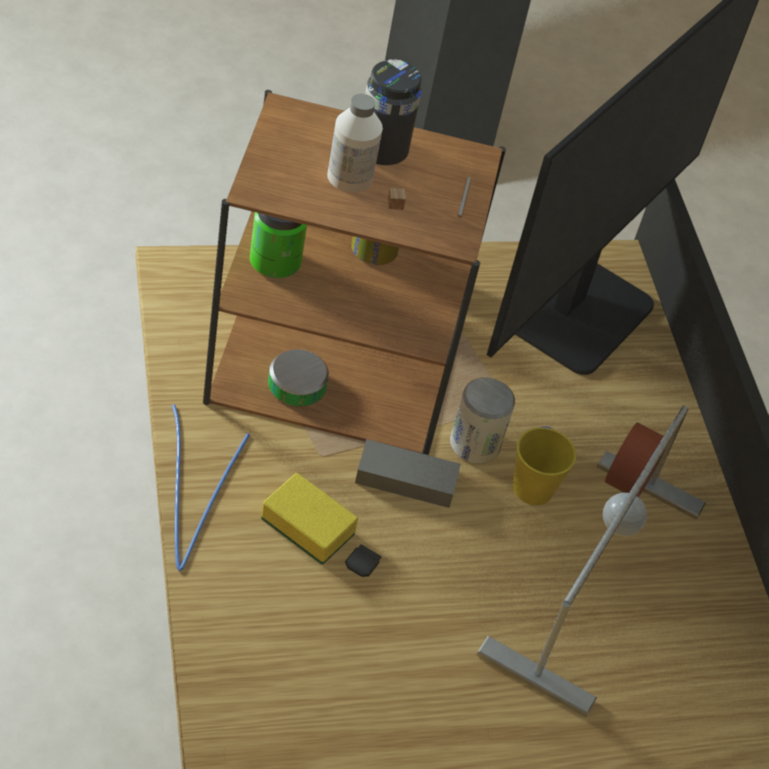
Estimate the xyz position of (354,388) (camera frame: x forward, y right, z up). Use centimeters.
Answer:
(235.6, -4.4, -0.6)

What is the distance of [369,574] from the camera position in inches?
84.73

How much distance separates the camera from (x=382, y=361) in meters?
2.398

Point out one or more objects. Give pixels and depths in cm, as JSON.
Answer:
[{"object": "block", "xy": [396, 198], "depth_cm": 203.4}]

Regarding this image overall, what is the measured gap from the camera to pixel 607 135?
83.21 inches

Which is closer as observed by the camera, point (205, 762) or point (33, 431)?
point (205, 762)

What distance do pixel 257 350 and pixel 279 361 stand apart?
6.7 cm

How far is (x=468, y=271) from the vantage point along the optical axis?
227.2 cm

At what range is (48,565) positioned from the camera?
294.1 cm

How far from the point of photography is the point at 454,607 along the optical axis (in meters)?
2.145

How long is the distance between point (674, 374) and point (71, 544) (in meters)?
1.173

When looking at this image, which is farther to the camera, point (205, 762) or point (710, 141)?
point (710, 141)

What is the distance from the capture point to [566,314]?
2.508m

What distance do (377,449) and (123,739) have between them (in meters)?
0.823

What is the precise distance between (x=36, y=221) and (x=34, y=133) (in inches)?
11.21

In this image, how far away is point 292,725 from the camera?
199.9cm

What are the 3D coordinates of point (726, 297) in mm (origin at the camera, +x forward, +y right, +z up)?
(3654, 769, 196)

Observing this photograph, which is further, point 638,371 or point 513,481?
point 638,371
